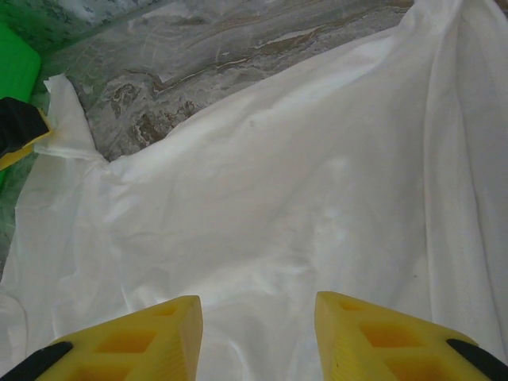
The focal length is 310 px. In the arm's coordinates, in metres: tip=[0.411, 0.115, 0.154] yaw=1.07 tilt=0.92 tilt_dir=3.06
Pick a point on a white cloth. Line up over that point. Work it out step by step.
White cloth: at (348, 175)
Where the gripper would land: (354, 307)
Offset right in the image ~ 0.007 m
Offset up in the image ~ 0.093 m
Image right, in the arm's axes = (cos(yaw), sin(yaw)) = (cos(1.07), sin(1.07)) = (0.480, 0.877)
Image up, in the arm's axes = (-sin(yaw), cos(yaw)) = (-0.877, 0.480)
Move = offset right * image right + offset up * image up = 0.007 * (0.480, 0.877) + 0.093 * (-0.877, 0.480) = (-0.078, 0.051) m
Goal = tip + move = (0.411, 0.115) + (-0.078, 0.051) = (0.333, 0.166) m
Length of the move = sqrt((-0.078)**2 + 0.051**2) = 0.093 m
Lined up already (within 0.02 m)? 0.093 >= 0.02, so no
